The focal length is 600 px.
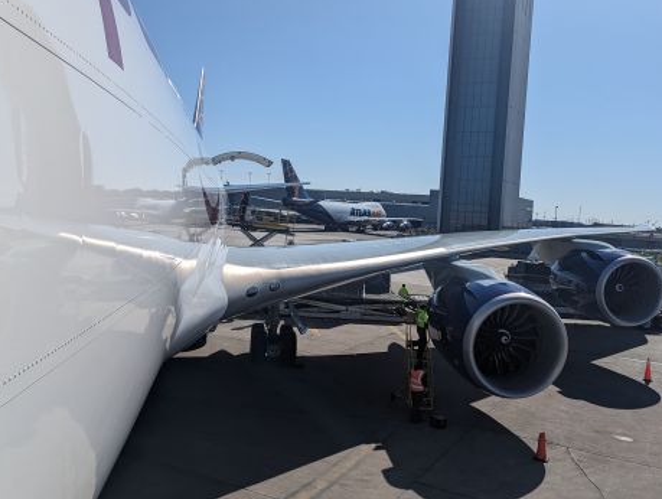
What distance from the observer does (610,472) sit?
26.9 ft

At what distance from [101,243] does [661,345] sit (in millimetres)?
17478

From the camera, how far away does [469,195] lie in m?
64.0

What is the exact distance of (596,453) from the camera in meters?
8.83

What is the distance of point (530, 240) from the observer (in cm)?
1388

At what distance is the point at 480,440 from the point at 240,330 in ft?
28.4

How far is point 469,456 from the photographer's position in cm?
848

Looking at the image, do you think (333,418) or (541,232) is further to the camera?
(541,232)

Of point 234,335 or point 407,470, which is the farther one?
point 234,335

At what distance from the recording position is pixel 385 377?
40.5 feet

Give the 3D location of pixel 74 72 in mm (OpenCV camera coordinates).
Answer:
(-1262, -867, 2926)

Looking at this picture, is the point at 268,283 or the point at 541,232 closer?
the point at 268,283

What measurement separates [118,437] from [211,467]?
3.61 metres

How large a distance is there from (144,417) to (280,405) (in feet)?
7.19

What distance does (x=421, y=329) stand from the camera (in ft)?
34.5

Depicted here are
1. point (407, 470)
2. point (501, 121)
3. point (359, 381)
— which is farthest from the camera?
point (501, 121)

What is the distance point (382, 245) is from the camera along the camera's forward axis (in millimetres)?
12978

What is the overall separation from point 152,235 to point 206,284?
9.78 feet

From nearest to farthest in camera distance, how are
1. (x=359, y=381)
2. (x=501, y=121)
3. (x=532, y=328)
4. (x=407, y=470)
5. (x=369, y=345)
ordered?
(x=407, y=470) → (x=532, y=328) → (x=359, y=381) → (x=369, y=345) → (x=501, y=121)

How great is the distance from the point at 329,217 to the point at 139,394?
61645mm

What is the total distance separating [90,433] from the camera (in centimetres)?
341

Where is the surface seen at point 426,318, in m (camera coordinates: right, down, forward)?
(1.65, 1.19, 10.54)

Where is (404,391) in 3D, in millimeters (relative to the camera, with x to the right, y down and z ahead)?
(1307, 2525, 10846)
